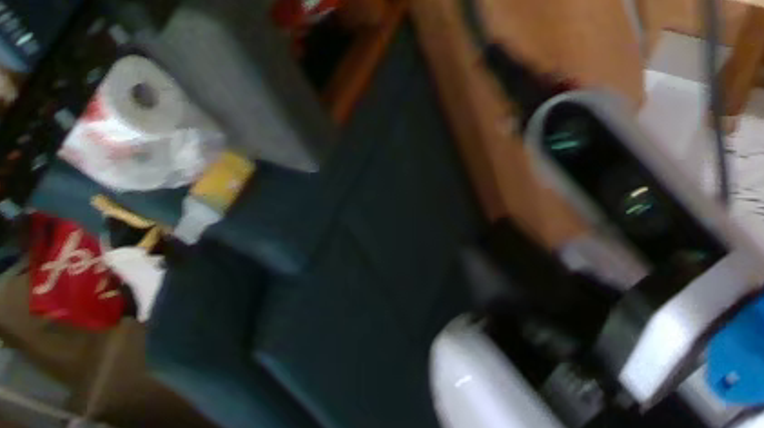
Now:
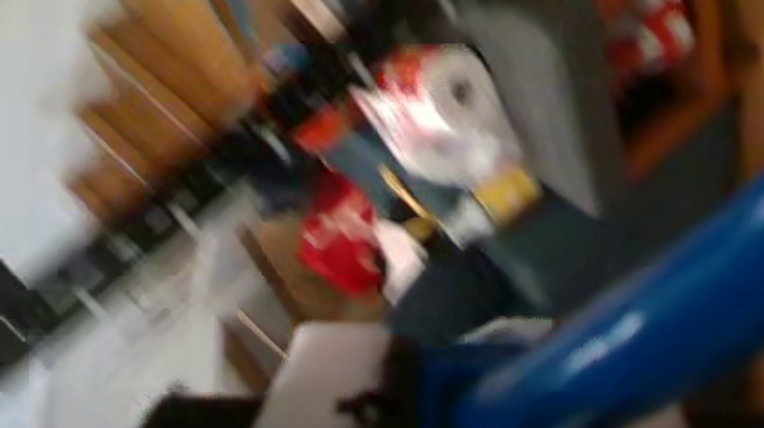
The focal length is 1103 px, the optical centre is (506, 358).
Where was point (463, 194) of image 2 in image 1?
[180, 194]
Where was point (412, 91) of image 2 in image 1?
[96, 113]
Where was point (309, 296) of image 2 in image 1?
[56, 346]
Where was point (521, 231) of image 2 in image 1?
[248, 208]
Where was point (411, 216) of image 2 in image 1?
[139, 234]
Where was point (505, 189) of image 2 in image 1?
[220, 175]
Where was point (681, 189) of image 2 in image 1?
[388, 122]
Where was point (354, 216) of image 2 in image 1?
[79, 253]
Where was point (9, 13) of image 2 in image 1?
out of view
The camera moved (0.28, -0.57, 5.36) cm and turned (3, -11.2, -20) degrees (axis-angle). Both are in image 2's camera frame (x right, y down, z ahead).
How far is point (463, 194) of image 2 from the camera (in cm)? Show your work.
Match in image 1: (180, 194)
Lens distortion: small
Corrected for the turn = (180, 194) rotated by (-3, 11.2, 20) degrees = (464, 195)
Shift in x = 464 − 463 = 1 px, too small to triangulate
Depth by eye ≈ 206.4 cm
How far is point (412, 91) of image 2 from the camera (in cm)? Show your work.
Match in image 1: (96, 113)
Lens distortion: small
Corrected for the turn = (96, 113) rotated by (-3, 11.2, 20) degrees = (418, 99)
Shift in y = 99 − 91 = 8 px, too small to triangulate
Depth by eye ≈ 184.0 cm
